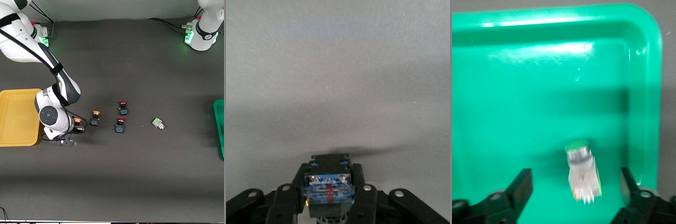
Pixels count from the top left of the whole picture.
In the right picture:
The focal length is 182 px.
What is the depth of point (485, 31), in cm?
16.9
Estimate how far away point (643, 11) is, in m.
0.155
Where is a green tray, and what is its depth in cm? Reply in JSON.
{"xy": [530, 93], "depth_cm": 20.1}
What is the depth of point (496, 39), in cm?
18.1
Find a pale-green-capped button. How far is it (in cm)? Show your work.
Position in the image: (582, 170)
Opposite edges: (575, 141), (589, 203)
Size in the image = √((589 - 575)² + (203 - 141)²) = 64 px
Actual size ≈ 6.7 cm
Depth = focal length · actual size / size in the image = 182 · 6.7 / 64 = 19.1 cm
